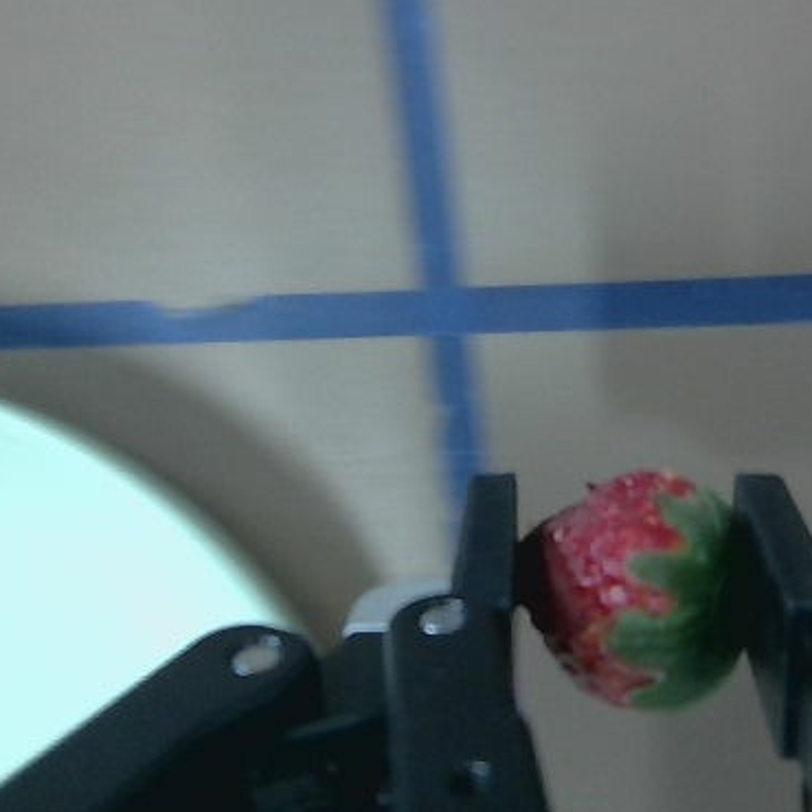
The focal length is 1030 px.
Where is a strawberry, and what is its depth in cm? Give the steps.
Location: (628, 571)
Edge pixels: (619, 476), (634, 706)
Size in pixels = √((634 - 619)² + (706 - 476)²) = 230 px
Real size ≈ 3.2 cm
Distance = focal length × real size / size in pixels = 1030 × 3.2 / 230 = 14.3 cm
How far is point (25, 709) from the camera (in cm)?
23.5
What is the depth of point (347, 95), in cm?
20.3
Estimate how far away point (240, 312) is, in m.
0.214
